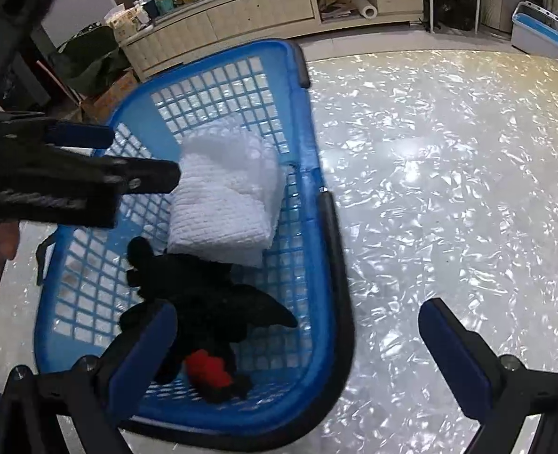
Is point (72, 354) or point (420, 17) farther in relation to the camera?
point (420, 17)

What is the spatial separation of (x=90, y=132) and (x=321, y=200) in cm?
17.4

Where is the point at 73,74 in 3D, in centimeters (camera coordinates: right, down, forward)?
(-107.4, -75.5, 104.0)

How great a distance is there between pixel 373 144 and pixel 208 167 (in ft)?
0.576

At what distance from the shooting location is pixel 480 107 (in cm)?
28.0

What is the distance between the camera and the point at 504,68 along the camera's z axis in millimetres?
304

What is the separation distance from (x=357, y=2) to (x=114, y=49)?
4.266 feet

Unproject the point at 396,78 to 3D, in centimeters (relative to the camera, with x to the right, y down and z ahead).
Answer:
(16.2, -20.7, 34.2)

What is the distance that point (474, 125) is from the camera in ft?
0.885

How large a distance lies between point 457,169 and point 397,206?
0.269ft

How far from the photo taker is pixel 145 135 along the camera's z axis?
0.247m

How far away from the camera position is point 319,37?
4.260 ft

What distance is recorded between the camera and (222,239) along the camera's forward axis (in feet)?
0.702

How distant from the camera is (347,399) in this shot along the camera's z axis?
0.182 m

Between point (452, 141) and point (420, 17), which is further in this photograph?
point (420, 17)

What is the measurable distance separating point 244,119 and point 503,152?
0.283 metres

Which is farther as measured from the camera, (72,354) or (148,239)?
(148,239)

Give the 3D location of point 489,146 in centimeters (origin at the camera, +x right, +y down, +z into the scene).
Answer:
(23.3, -8.9, 25.1)

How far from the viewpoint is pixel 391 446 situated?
0.154 meters

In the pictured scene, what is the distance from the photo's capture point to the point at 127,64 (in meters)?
1.358

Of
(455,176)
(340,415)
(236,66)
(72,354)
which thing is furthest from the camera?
(455,176)

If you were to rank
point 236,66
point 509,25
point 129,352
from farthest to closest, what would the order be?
point 509,25, point 236,66, point 129,352

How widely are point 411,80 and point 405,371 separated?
0.359 metres
